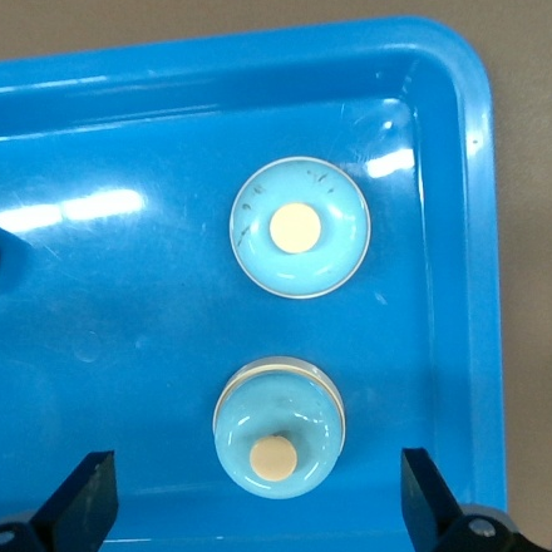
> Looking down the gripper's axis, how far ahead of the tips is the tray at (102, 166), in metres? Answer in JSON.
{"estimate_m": 0.08}
